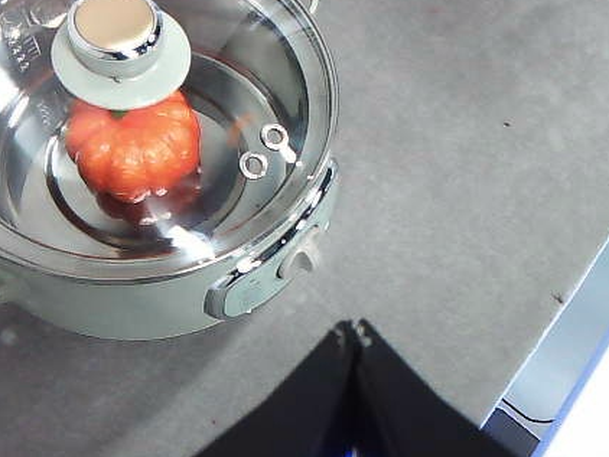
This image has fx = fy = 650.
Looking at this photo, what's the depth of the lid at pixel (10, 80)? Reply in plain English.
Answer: The scene depth at the lid at pixel (10, 80) is 43 centimeters.
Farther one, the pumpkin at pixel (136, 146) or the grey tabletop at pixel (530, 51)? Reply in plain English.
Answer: Of the two, the pumpkin at pixel (136, 146) and the grey tabletop at pixel (530, 51), the farther is the grey tabletop.
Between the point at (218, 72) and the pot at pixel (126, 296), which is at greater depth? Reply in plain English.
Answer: In this photo, of the point at (218, 72) and the pot at pixel (126, 296), the more distant one is the point at (218, 72).
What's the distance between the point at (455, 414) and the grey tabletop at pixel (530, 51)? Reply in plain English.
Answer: As the crow flies, the point at (455, 414) to the grey tabletop at pixel (530, 51) is 58 centimeters.
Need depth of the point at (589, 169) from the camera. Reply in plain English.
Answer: The scene depth at the point at (589, 169) is 56 centimeters.
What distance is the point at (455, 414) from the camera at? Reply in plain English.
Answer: Seen from the camera, the point at (455, 414) lies at a depth of 9 centimeters.
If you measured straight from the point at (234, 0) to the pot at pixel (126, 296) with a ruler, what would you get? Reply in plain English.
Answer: The straight-line distance between the point at (234, 0) and the pot at pixel (126, 296) is 21 centimeters.
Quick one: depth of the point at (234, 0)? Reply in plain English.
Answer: The distance from the camera to the point at (234, 0) is 44 centimeters.
